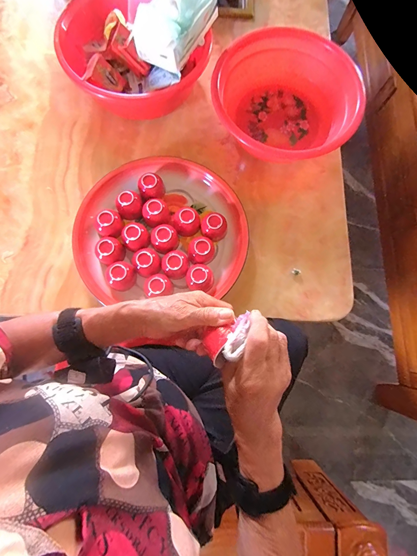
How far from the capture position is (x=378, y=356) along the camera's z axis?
1.099 m

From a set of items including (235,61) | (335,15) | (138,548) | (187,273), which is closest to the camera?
(138,548)

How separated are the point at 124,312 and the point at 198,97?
571mm

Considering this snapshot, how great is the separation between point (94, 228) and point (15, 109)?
1.151ft

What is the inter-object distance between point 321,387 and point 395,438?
0.336 m

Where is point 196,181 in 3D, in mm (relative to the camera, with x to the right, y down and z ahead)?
(-26, -206, 589)

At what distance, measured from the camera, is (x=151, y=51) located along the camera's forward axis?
0.519 meters

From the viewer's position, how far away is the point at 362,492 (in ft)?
3.300

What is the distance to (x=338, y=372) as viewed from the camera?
42.77 inches

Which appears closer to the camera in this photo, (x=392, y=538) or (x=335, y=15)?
(x=392, y=538)

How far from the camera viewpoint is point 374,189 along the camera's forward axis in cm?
122.6

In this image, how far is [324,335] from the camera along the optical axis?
109.8 centimetres

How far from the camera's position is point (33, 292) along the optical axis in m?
0.545

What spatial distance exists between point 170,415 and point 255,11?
0.958 metres

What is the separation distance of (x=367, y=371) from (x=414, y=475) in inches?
15.61

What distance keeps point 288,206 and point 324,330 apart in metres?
0.688

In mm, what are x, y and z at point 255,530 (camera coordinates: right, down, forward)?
(50, 273, 298)

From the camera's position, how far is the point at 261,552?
287 mm

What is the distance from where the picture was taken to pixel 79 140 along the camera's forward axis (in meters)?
0.608

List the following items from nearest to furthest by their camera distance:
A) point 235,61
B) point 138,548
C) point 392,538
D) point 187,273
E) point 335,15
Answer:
point 138,548
point 187,273
point 235,61
point 392,538
point 335,15

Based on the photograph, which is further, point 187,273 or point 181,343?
point 187,273

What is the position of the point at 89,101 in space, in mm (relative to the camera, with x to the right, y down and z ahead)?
(-268, -397, 623)
